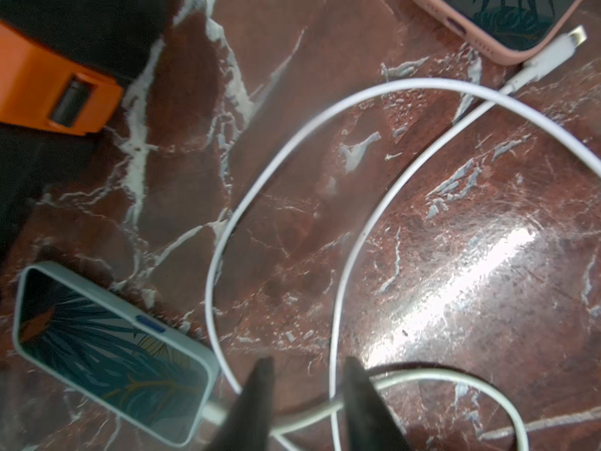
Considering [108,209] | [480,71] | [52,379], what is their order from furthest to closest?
[52,379] > [108,209] > [480,71]

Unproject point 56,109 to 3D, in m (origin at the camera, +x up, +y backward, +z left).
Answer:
(0.052, -0.123, 0.117)

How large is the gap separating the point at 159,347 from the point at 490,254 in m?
0.211

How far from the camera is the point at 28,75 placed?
0.349ft

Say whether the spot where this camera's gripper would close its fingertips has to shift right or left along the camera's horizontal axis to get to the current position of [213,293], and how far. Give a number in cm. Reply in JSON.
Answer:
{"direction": "left", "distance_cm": 6.0}

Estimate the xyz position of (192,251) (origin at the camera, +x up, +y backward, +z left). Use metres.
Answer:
(-0.016, -0.167, 0.070)

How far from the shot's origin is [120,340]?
0.177m

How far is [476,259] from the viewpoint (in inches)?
5.35

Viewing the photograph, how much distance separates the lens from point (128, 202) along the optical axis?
17.0 cm

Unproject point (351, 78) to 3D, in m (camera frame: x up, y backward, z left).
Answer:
(0.074, -0.135, -0.027)

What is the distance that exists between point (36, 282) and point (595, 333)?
13.56 inches

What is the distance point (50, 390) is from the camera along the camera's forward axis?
0.684 ft

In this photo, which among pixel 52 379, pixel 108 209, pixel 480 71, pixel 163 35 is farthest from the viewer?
pixel 52 379

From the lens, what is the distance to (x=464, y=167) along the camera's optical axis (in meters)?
0.131

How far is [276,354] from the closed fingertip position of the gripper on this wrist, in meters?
0.078

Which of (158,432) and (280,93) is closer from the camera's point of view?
(280,93)

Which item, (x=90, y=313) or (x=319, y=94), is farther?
(x=90, y=313)

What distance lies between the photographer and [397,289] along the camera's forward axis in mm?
146

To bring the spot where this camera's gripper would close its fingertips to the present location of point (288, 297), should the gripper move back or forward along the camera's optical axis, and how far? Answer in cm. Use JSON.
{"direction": "forward", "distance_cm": 6.3}

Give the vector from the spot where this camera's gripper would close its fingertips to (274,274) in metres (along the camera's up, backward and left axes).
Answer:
(0.022, -0.063, 0.018)

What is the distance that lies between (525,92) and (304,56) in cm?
11.3

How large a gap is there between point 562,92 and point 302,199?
137 mm

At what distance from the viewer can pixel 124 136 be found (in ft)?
0.537

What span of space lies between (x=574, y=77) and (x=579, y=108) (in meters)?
0.014

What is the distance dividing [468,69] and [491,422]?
0.608 feet

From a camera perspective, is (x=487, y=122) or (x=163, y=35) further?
(x=163, y=35)

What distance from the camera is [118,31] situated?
12.1cm
